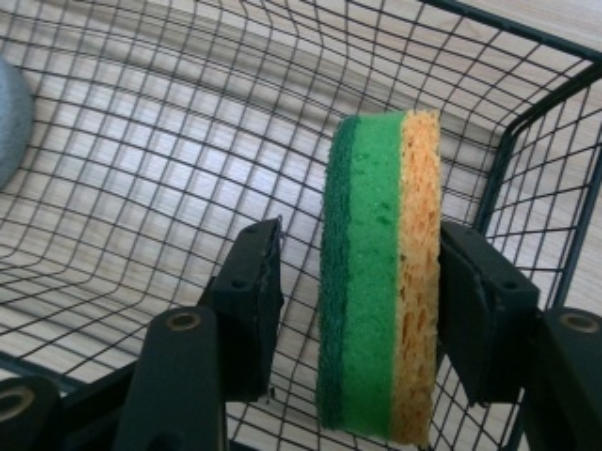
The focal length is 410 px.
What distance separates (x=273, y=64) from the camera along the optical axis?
0.665 feet

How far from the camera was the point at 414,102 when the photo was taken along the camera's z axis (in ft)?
0.64

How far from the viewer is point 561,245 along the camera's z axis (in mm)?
183

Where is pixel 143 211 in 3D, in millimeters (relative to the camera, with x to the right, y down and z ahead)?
(-76, -7, 201)

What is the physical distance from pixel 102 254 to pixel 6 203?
55mm

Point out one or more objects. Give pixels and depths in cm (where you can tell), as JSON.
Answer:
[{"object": "sponge", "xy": [382, 273]}, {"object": "basket", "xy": [570, 51], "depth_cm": 11.8}]

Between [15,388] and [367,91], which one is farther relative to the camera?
[367,91]

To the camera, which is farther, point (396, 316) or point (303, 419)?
point (303, 419)

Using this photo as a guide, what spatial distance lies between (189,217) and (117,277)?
4.4 centimetres

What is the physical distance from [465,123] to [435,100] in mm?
18

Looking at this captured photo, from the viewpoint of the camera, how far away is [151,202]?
0.20 m

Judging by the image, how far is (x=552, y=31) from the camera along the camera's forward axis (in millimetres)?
194

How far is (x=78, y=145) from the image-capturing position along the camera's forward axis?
20.7 centimetres

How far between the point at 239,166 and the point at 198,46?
0.217 ft

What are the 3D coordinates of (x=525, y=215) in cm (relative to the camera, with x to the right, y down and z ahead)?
(10.6, -0.5, 18.7)

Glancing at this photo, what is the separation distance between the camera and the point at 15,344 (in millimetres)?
198

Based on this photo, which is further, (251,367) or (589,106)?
(589,106)

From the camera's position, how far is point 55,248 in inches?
7.97
